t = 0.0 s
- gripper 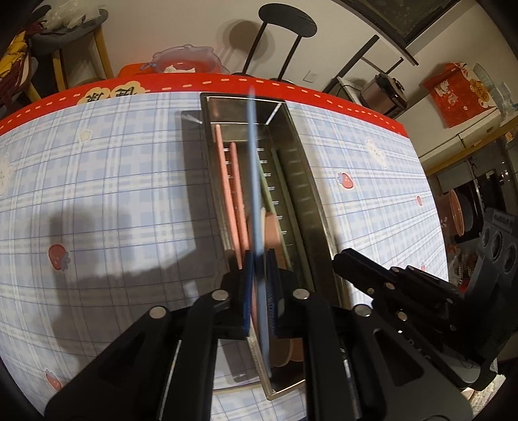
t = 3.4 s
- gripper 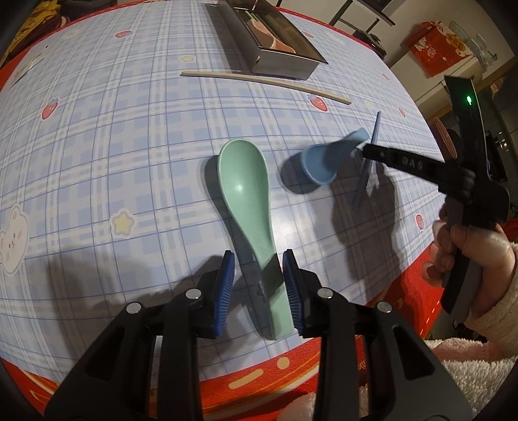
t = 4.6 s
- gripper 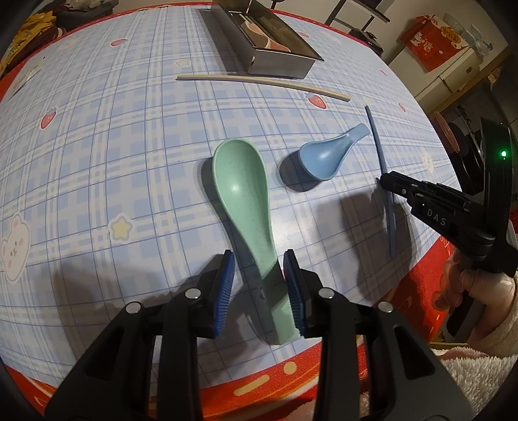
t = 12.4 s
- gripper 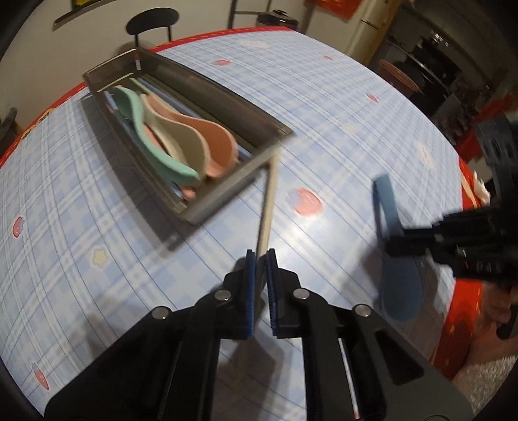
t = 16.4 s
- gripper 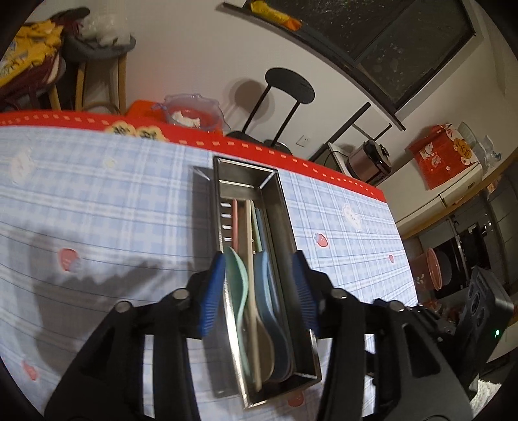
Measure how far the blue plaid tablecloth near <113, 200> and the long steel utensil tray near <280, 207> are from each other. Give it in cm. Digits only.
20.9
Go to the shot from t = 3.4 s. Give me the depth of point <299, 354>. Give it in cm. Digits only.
13.0
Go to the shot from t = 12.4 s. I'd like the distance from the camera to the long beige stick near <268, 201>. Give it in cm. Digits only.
15.2
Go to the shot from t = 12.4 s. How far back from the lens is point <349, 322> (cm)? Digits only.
6.5
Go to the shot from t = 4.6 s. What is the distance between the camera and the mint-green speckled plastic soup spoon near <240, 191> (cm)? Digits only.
13.2
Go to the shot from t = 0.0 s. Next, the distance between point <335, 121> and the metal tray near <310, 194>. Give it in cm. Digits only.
19.6
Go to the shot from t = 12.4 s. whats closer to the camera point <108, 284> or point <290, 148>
point <108, 284>
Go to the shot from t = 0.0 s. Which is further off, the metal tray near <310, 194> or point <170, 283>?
metal tray near <310, 194>
